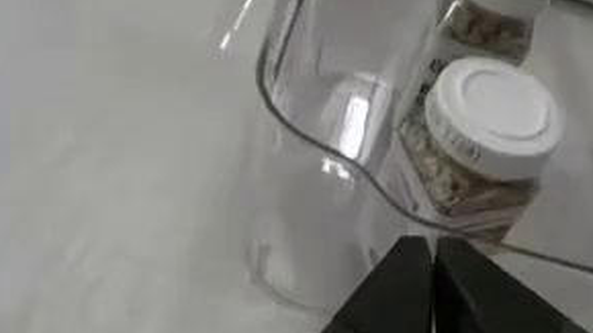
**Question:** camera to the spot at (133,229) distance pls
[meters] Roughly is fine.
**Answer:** 0.28

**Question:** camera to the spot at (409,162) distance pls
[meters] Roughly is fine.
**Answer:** 0.23

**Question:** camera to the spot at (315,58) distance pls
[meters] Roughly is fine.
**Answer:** 0.37

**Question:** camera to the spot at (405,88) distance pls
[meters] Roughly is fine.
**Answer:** 0.33

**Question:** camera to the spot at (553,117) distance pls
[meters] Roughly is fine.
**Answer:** 0.21

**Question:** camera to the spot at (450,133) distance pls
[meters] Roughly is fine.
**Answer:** 0.20

